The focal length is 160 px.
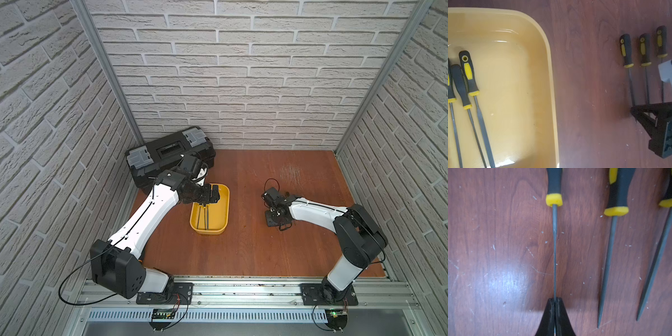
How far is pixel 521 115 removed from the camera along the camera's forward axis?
27.1cm

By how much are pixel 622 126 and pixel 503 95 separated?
0.265m

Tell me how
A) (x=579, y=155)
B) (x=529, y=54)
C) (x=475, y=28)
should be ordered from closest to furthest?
1. (x=475, y=28)
2. (x=529, y=54)
3. (x=579, y=155)

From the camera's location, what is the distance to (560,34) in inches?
12.47

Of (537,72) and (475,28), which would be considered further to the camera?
(537,72)

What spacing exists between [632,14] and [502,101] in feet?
1.063

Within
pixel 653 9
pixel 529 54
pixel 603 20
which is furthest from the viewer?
pixel 653 9

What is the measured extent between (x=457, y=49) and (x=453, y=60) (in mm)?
17

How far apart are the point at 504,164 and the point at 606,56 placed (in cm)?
27.9

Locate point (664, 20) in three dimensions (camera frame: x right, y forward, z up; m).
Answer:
(0.232, 0.441, 0.131)

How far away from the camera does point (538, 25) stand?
225mm

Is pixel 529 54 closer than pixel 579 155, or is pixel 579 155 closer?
pixel 529 54

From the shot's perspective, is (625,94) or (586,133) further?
(625,94)

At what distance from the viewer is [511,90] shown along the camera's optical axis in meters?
0.265

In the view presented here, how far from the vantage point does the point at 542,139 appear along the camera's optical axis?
26.0cm

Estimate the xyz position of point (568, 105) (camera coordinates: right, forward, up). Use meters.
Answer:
(0.015, 0.318, -0.039)

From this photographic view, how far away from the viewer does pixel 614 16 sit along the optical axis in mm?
375

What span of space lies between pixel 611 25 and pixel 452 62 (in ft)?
1.014

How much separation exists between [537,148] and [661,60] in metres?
0.349

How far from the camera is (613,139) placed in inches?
14.30

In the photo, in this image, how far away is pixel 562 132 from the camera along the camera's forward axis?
0.309 meters

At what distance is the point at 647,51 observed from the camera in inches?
15.63

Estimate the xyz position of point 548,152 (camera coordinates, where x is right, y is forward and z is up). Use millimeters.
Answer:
(-19, 246, -101)
